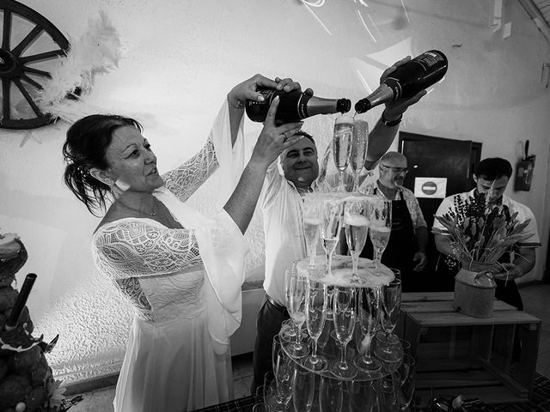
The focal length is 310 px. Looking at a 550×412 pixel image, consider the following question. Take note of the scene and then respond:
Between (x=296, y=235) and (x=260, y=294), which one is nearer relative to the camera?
(x=296, y=235)

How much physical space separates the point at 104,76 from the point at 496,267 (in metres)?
2.53

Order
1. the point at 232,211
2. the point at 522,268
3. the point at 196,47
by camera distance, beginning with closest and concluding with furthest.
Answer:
the point at 232,211
the point at 522,268
the point at 196,47

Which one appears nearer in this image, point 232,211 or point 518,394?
point 232,211

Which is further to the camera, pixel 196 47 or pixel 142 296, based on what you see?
pixel 196 47

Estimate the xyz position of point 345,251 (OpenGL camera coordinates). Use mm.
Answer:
(445, -283, -1972)

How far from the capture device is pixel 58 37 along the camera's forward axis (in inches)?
77.7

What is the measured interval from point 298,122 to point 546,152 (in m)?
5.85

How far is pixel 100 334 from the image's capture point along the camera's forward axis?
2344mm

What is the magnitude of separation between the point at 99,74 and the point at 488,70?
4.52 m

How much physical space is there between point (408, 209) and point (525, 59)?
366cm

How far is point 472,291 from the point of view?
3.98 ft

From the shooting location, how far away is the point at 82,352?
231cm

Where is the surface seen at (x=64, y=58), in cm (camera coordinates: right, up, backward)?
(-135, 94, -200)

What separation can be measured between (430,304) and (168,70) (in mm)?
2275

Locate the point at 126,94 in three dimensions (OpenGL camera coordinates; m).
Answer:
(-1.06, 0.79, -2.24)

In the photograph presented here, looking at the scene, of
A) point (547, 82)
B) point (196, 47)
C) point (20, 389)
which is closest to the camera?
point (20, 389)

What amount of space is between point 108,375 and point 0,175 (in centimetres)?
162

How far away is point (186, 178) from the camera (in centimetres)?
145

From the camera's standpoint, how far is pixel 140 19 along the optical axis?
222cm

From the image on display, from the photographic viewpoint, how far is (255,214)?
280 cm

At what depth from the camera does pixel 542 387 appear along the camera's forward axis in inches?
46.4

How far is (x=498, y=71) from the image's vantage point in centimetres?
419
